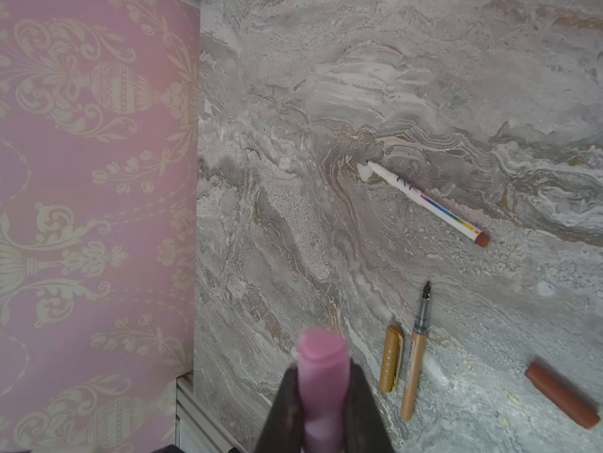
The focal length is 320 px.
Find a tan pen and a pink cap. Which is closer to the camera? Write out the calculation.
Tan pen: pixel (421, 326), depth ~ 28.1 cm
Pink cap: pixel (322, 346), depth ~ 7.7 cm
Compare the depths: 7.7 < 28.1
Closer to the camera: pink cap
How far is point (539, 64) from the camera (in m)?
0.229
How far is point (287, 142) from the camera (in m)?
0.419
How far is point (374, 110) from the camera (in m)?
0.326
